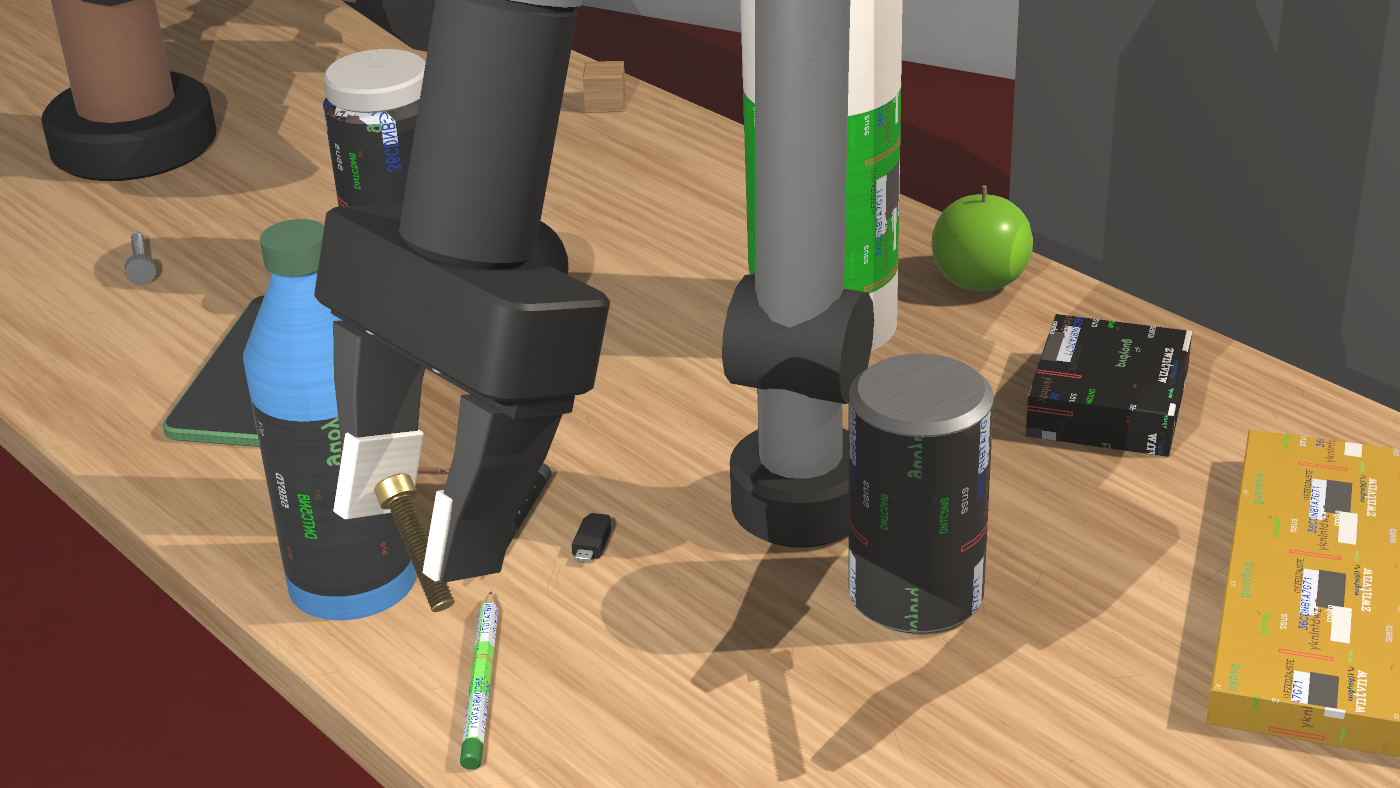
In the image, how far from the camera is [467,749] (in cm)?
89.1

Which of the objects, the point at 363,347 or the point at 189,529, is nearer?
the point at 363,347

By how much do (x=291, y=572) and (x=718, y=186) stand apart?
1.592ft

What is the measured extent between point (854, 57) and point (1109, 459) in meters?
0.25

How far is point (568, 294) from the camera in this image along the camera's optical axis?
0.58 metres

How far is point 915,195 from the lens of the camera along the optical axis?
3.24m

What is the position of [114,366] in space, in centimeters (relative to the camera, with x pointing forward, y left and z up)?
(119.1, 34.8, 1.6)

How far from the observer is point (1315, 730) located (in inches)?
34.72

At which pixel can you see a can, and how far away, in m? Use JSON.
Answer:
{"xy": [918, 491], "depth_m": 0.908}

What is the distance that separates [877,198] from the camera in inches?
44.03

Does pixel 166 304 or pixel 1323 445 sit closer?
pixel 1323 445

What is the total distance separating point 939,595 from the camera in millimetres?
942

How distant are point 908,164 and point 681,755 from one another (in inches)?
99.45

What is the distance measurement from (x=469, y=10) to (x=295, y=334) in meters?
0.37

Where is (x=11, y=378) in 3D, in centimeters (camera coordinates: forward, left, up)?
(118.4, 40.7, 0.9)

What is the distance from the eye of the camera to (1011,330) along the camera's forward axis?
118.5 cm

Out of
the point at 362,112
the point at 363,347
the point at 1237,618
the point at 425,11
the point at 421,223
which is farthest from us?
the point at 425,11

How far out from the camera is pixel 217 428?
111.6 cm

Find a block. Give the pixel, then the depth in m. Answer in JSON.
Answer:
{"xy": [604, 86], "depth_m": 1.445}
